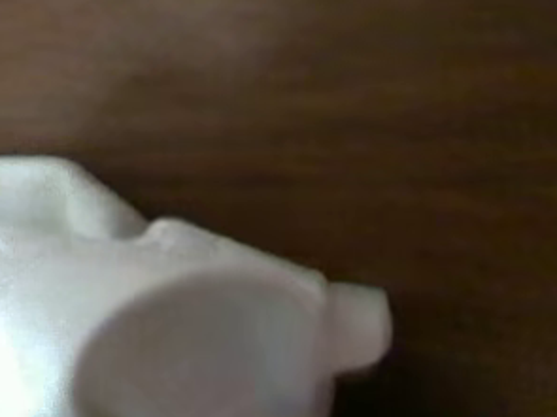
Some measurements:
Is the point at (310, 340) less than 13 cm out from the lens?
Yes.
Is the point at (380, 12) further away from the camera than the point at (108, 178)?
No.
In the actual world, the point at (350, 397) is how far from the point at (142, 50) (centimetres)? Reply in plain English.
I'd say 5.6 cm.
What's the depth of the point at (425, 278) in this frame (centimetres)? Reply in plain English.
I'd estimate 7.5 cm.
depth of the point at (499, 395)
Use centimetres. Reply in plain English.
The camera is 7.7 cm from the point at (499, 395).
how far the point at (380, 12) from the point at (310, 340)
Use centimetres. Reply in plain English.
~4.0 cm
